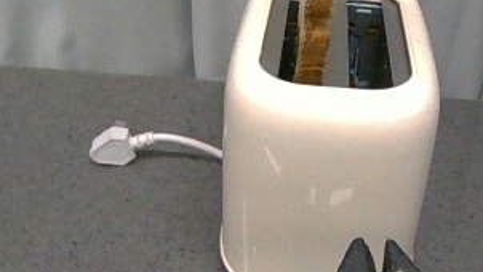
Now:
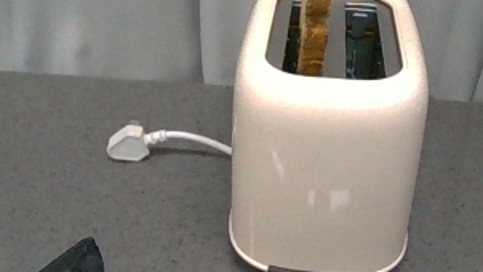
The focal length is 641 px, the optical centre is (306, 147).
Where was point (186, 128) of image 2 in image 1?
[175, 130]
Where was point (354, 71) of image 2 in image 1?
[357, 71]
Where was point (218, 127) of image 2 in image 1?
[209, 127]
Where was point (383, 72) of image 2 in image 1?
[389, 77]
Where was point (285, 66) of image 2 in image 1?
[282, 69]
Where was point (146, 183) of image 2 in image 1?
[131, 190]
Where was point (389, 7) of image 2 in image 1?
[396, 3]
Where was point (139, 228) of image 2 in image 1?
[123, 240]
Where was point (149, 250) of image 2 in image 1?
[133, 266]
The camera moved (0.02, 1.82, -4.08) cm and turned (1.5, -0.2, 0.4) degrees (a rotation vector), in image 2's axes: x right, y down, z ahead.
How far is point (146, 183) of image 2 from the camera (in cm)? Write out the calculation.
In image 1: (131, 190)
Lens distortion: small
With the camera's turn undone = (131, 190) rotated by (-1.5, 0.2, -0.4) degrees = (133, 208)
Shift in y = 208 - 183 = 25 px
Pixels from centre = 208 - 147 = 61 px
Depth = (focal length * move down - pixels from centre * move ahead) / shift = (641 * 1.82 - 61 * (-4.08)) / 25 = (1166.62 - (-248.88)) / 25 = 1415.5 / 25 = 56.6 cm
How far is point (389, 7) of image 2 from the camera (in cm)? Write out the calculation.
In image 1: (396, 3)
Lens distortion: small
With the camera's turn undone = (396, 3) rotated by (-1.5, 0.2, -0.4) degrees = (397, 20)
Shift in y = 20 - 7 = 13 px
Pixels from centre = 20 - 147 = -127 px
Depth = (focal length * move down - pixels from centre * move ahead) / shift = (641 * 1.82 - (-127) * (-4.08)) / 13 = (1166.62 - 518.16) / 13 = 648.46 / 13 = 49.9 cm
